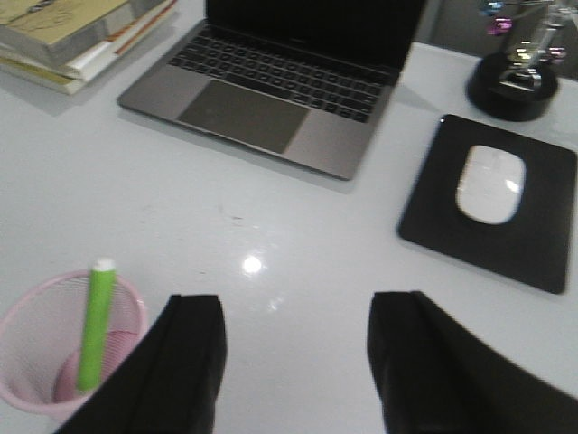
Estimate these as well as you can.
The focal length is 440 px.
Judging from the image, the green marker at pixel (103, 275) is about 7.6 cm long.
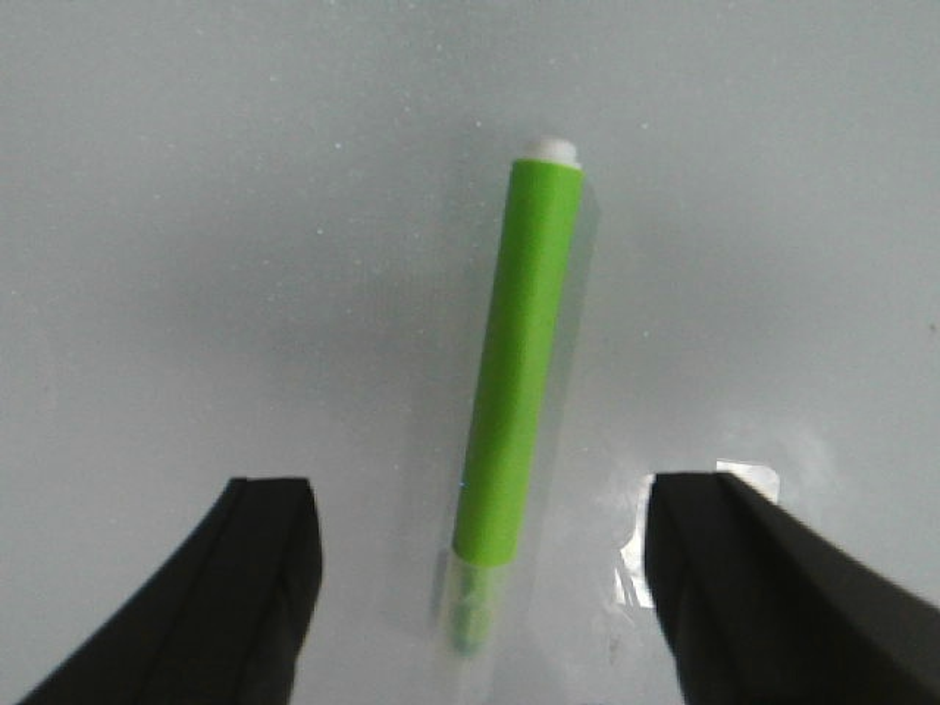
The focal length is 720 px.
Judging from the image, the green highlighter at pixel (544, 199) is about 12.9 cm long.
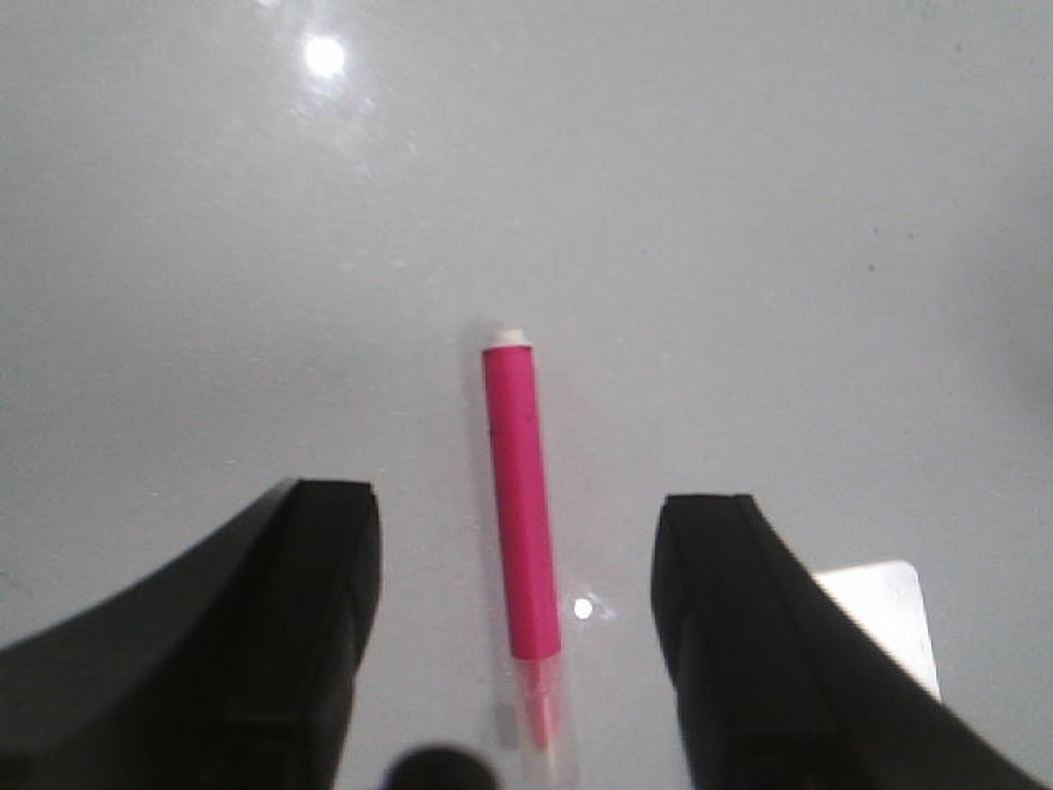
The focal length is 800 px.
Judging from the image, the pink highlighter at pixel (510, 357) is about 12.3 cm long.
